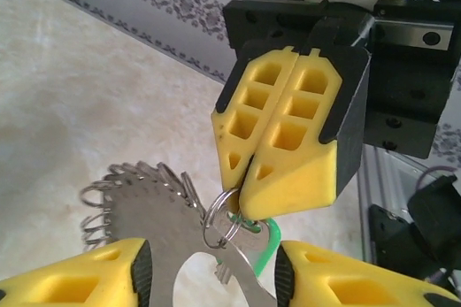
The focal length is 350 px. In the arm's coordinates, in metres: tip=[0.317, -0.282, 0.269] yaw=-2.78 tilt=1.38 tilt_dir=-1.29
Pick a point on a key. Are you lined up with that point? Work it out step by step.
Key: at (269, 235)
Spot straight below the gripper: below the picture
Error right in the picture ≈ 0.035 m
Error up in the picture ≈ 0.032 m
Picture right, in the arm's axes = (cos(yaw), sin(yaw)) = (cos(-2.78), sin(-2.78)) = (-0.935, -0.354)
Picture up, in the arm's axes = (-sin(yaw), cos(yaw)) = (0.354, -0.935)
Move = error right × picture right + error up × picture up = 0.035 × (-0.935, -0.354) + 0.032 × (0.354, -0.935) = (-0.021, -0.042) m
New position = tip + move = (0.317, -0.282) + (-0.021, -0.042) = (0.296, -0.324) m
Length of the move = √((-0.021)² + (-0.042)²) = 0.047 m
Lined up (within 0.02 m)? 0.047 ≥ 0.02, so no
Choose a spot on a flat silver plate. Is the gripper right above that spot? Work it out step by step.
Flat silver plate: at (159, 234)
Spot straight below the gripper: below the picture
Error right in the picture ≈ -0.007 m
Error up in the picture ≈ 0.033 m
Picture right, in the arm's axes = (cos(yaw), sin(yaw)) = (cos(-2.78), sin(-2.78)) = (-0.935, -0.354)
Picture up, in the arm's axes = (-sin(yaw), cos(yaw)) = (0.354, -0.935)
Move = error right × picture right + error up × picture up = -0.007 × (-0.935, -0.354) + 0.033 × (0.354, -0.935) = (0.018, -0.028) m
New position = tip + move = (0.317, -0.282) + (0.018, -0.028) = (0.335, -0.310) m
Length of the move = √(0.018² + (-0.028)²) = 0.033 m
Lined up (within 0.02 m)? 0.033 ≥ 0.02, so no
